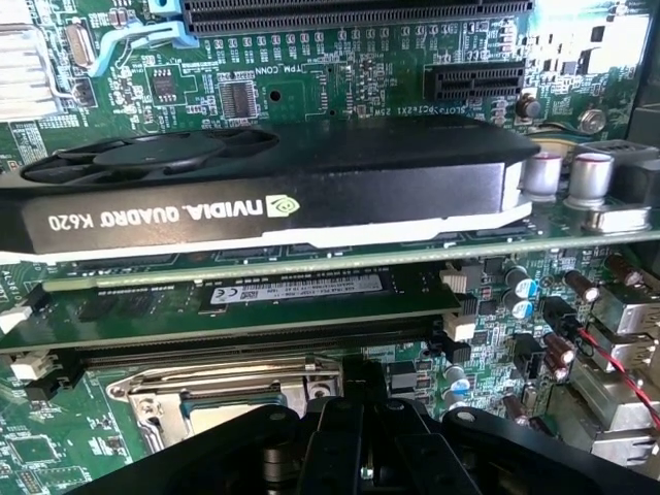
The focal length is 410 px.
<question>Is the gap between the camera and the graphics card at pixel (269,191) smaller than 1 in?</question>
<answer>no</answer>
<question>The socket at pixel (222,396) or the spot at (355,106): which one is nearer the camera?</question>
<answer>the spot at (355,106)</answer>
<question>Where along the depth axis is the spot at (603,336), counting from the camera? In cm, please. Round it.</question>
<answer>about 16 cm</answer>
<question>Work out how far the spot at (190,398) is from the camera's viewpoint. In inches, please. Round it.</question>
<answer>about 6 in</answer>
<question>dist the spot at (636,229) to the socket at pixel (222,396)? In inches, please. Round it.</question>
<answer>about 6 in</answer>
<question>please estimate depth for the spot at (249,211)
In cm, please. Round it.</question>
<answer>about 6 cm</answer>
